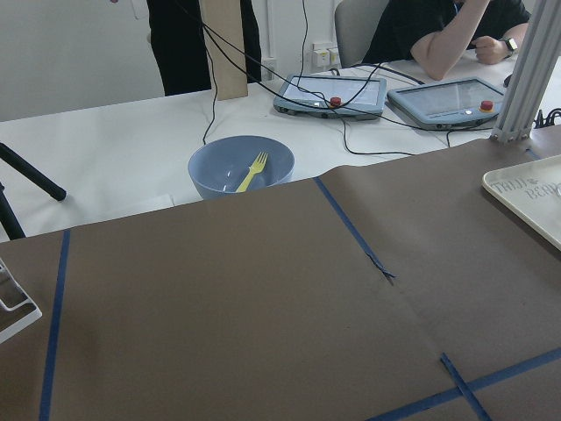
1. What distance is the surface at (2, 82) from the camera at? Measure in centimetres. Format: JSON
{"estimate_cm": 205.3}
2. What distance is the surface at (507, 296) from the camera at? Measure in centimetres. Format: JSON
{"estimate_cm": 49.2}
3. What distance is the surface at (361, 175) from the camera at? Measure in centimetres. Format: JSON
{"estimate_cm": 68.7}
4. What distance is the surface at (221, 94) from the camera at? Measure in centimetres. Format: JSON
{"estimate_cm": 116.7}
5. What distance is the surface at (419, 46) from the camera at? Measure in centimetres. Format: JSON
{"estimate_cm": 124.2}
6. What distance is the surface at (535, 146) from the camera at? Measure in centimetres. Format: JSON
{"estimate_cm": 75.0}
